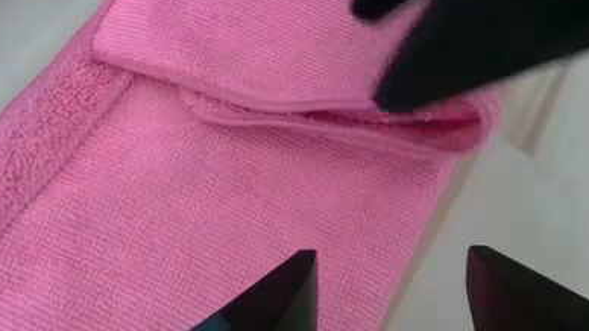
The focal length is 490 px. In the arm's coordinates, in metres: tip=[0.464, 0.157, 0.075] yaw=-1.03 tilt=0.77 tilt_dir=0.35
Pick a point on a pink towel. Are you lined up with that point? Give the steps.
Pink towel: pixel (193, 155)
Spot straight below the gripper: (335, 318)
Error right in the image ≈ -0.056 m
Error up in the image ≈ 0.058 m
Image right, in the arm's axes = (cos(yaw), sin(yaw)) = (cos(-1.03), sin(-1.03)) = (0.515, -0.857)
Image up, in the arm's axes = (-sin(yaw), cos(yaw)) = (0.857, 0.515)
Move = error right · image right + error up · image up = -0.056 · (0.515, -0.857) + 0.058 · (0.857, 0.515) = (0.021, 0.078) m
New position = tip + move = (0.464, 0.157) + (0.021, 0.078) = (0.485, 0.235) m
Length of the move = √(0.021² + 0.078²) = 0.081 m
Lined up (within 0.02 m)? 0.081 ≥ 0.02, so no
